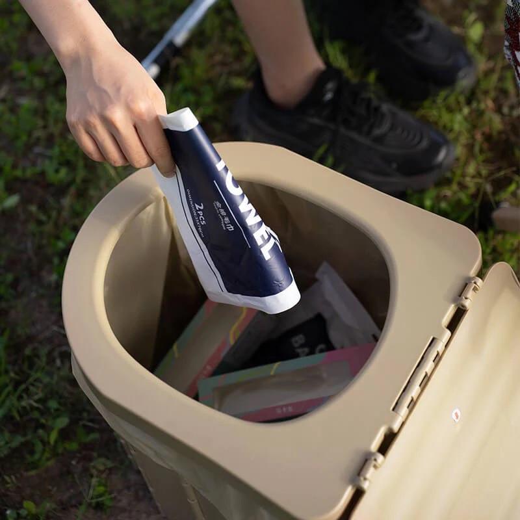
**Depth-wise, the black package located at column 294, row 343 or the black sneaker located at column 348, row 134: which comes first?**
That's the black package.

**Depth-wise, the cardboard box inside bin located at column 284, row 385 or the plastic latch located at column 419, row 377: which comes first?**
That's the plastic latch.

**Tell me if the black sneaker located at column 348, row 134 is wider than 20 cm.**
no

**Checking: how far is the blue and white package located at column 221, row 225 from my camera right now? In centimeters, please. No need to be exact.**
86 cm, roughly.

